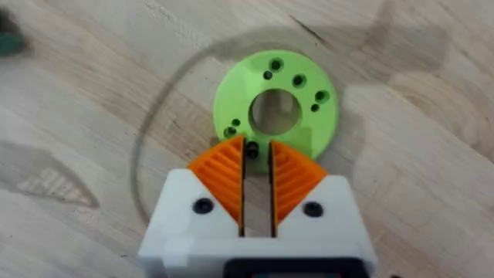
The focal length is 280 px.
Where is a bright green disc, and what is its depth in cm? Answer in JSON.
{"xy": [324, 123], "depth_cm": 19.6}
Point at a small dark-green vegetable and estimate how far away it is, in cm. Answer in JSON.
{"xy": [6, 42], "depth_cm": 20.1}
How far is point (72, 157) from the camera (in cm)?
23.5
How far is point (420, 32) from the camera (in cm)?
19.7
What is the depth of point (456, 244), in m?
0.24
